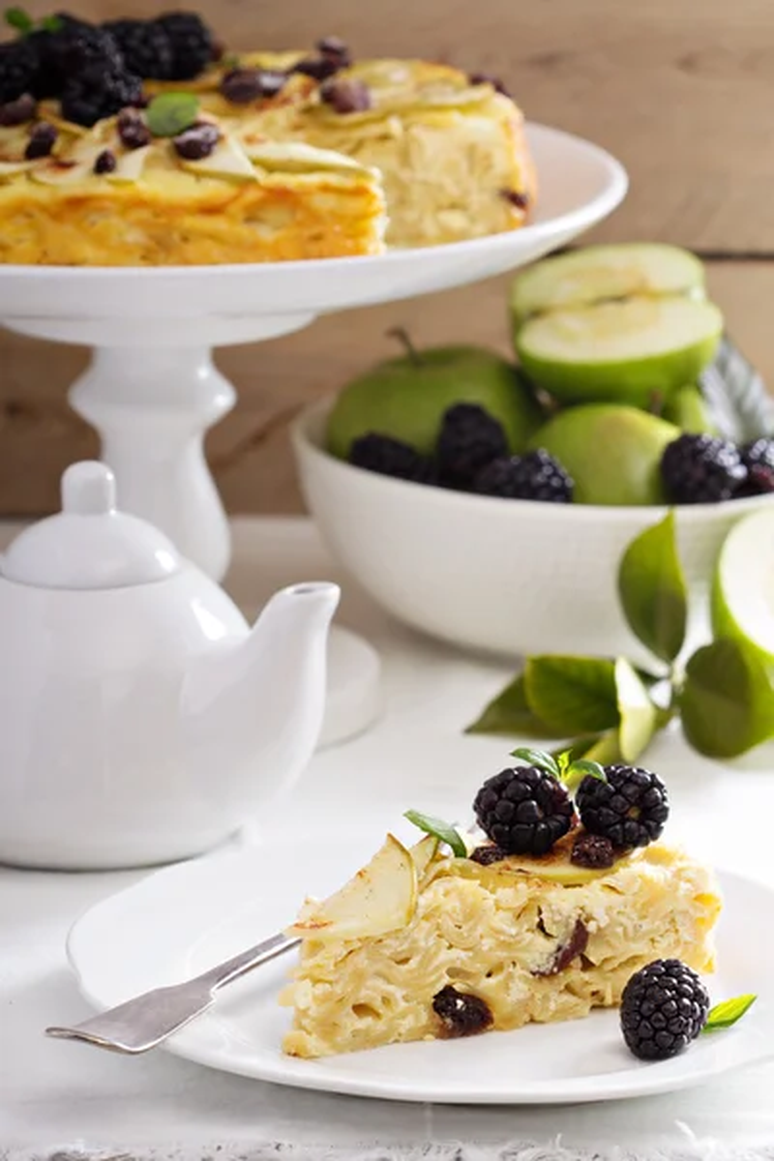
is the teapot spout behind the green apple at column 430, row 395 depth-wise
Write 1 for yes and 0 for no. 0
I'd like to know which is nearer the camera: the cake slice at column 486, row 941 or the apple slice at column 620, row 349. The cake slice.
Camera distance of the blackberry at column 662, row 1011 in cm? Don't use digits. Seventy-three centimetres.
